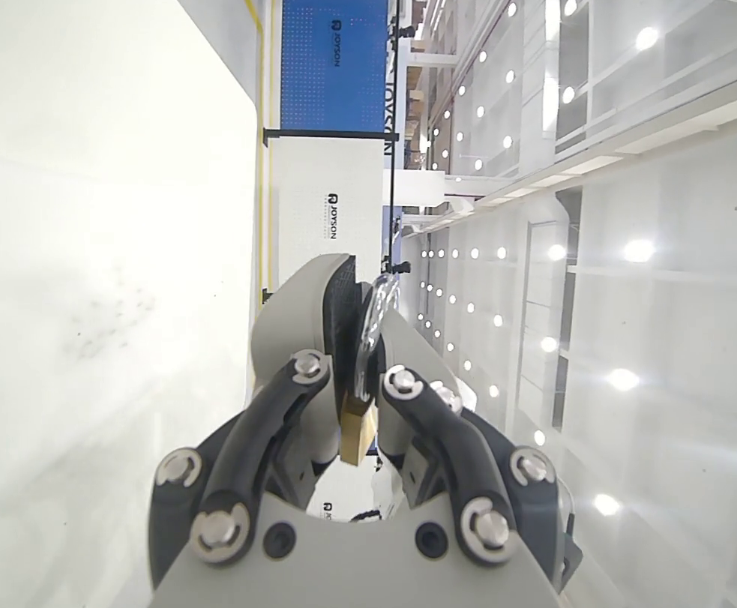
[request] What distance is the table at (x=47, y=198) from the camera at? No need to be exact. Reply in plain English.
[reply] It's about 0.2 m away.
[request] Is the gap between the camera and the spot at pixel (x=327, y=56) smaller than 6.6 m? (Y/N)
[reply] Y
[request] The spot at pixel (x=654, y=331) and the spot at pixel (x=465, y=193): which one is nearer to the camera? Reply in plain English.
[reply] The spot at pixel (x=654, y=331) sits closer.
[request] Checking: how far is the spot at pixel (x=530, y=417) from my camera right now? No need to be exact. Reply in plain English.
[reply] It's 7.4 m away.
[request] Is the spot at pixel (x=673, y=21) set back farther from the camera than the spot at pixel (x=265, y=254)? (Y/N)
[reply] Y
